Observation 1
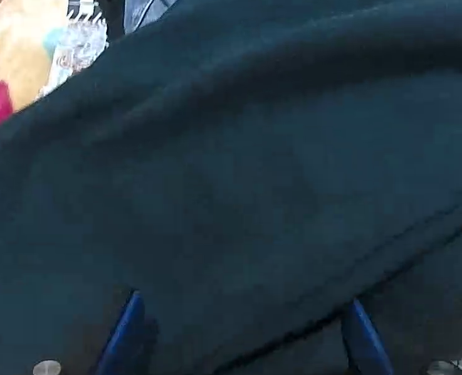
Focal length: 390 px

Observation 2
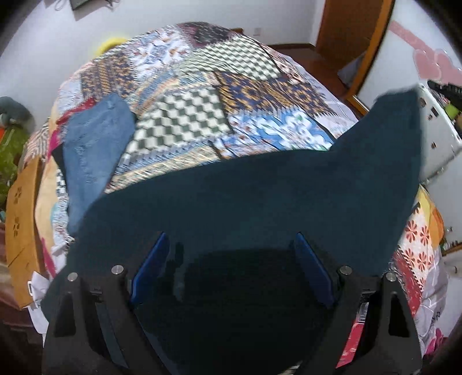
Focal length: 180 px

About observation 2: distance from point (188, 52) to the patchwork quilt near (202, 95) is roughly 29 centimetres
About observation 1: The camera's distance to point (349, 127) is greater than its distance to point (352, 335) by 4 centimetres.
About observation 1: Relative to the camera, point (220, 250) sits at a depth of 13 centimetres.
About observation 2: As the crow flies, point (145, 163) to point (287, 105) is 29 centimetres.
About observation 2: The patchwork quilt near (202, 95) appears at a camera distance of 27 centimetres.
